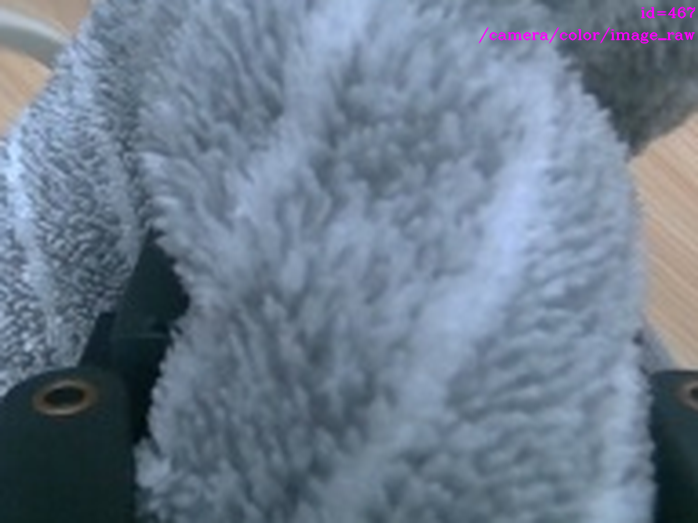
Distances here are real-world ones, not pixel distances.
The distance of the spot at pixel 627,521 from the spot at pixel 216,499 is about 3.3 centimeters.
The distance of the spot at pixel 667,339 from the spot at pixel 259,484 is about 19.0 centimeters.
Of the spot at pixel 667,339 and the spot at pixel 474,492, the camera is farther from the spot at pixel 667,339.
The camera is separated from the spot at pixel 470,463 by 6.4 centimeters.
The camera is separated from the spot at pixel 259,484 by 6.6 centimeters.
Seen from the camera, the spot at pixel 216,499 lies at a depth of 6.6 centimeters.
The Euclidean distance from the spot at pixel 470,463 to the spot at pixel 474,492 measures 0.2 centimeters.
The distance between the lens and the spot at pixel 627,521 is 6.7 centimeters.
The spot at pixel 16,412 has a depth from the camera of 7.1 centimeters.
